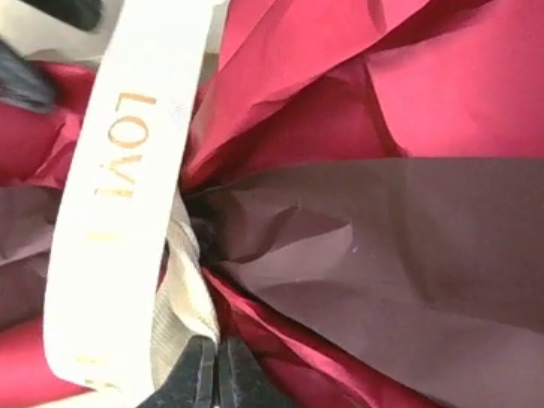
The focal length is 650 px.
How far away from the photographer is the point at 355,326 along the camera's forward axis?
4.80 inches

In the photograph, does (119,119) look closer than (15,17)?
Yes

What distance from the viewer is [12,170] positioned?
18.7 cm

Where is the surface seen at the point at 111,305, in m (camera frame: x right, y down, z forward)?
(-0.033, 0.021, 0.134)

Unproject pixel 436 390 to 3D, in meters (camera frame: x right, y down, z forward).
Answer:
(0.027, 0.031, 0.112)

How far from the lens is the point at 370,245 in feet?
0.403

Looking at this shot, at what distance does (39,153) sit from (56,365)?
74 millimetres

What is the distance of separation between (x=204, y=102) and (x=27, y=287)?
0.224 ft

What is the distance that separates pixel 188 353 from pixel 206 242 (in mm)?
30

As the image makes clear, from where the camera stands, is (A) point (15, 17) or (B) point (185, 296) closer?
(B) point (185, 296)

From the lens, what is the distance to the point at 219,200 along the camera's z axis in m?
0.146

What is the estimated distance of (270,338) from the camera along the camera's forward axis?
0.135m

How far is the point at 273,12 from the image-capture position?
0.132 metres

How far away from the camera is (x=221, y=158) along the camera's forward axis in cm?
14.7

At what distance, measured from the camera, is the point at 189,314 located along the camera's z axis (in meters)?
0.141

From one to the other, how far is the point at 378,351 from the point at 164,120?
7.0 cm

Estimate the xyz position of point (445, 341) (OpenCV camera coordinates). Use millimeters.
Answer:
(29, 23, 113)

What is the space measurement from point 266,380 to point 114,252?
0.046 meters

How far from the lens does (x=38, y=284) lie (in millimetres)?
167

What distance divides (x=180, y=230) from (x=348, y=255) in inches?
1.51
